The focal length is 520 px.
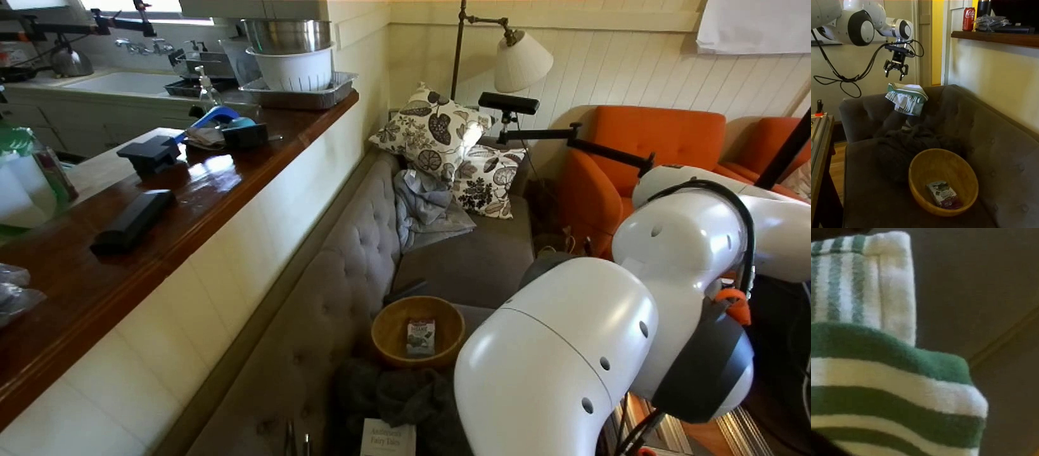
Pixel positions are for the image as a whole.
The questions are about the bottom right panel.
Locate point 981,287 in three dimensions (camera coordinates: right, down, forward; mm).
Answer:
(29, -29, 280)

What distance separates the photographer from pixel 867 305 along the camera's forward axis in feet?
0.814

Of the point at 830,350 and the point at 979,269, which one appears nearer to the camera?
the point at 830,350

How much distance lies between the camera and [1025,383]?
1.003 ft

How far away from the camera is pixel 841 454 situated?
94mm

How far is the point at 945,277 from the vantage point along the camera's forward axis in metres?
0.273

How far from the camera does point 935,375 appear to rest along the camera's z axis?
0.213 m

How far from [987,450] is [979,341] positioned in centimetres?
6.0

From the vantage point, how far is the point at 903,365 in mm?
215

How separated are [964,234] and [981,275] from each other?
2.4cm

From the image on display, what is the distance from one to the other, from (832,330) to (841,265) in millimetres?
48

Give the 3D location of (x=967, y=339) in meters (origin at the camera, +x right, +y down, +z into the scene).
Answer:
(0.021, -0.002, 0.280)

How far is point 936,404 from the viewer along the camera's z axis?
0.210 m

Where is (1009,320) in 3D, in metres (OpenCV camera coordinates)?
(0.044, -0.012, 0.291)

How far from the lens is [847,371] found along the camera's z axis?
0.221m

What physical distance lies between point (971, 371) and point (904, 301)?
0.207 feet

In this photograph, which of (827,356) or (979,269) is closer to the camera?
(827,356)

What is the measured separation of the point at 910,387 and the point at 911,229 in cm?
10.2

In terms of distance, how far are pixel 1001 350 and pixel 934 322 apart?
0.049 meters

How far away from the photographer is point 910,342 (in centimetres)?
25.1
